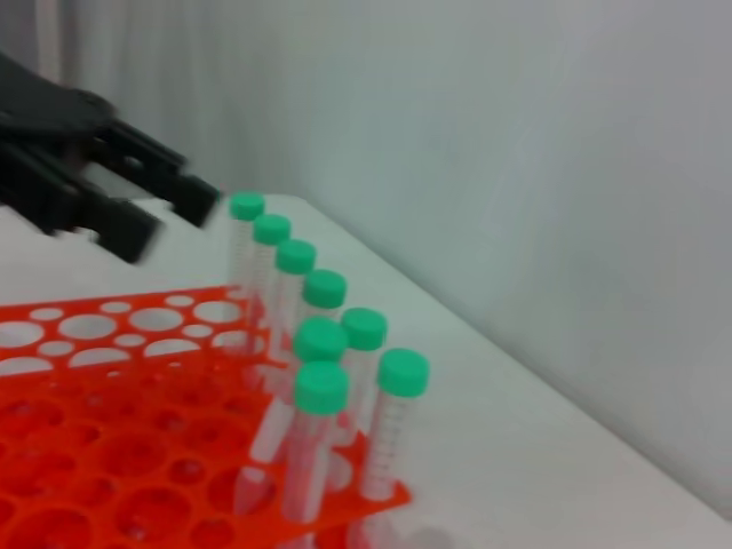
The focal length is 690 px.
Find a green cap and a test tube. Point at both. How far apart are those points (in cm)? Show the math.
Green cap: pixel (403, 366), depth ≈ 26.2 cm
Test tube: pixel (321, 382), depth ≈ 24.0 cm
Difference in the image plane ≈ 2.9 cm
Depth difference = 26.2 − 24.0 = 2.2 cm
Straight-line distance = √(difference in the image plane² + depth difference²) = √(2.9² + 2.2²) = 3.6 cm
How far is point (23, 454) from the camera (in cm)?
28.9
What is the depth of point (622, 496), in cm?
40.5
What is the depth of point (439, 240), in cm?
58.8
